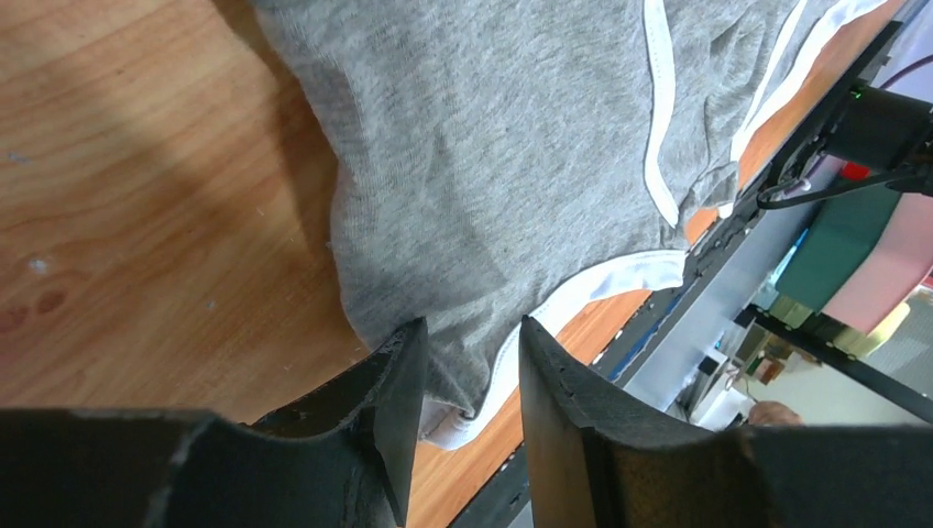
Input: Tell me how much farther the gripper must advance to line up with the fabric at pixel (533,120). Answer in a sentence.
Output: The approach-axis offset between the TCP and the fabric at pixel (533,120) is 3.6 centimeters.
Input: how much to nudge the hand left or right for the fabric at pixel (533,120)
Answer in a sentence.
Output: The sideways correction needed to align the end effector with the fabric at pixel (533,120) is 1.8 centimeters to the right.
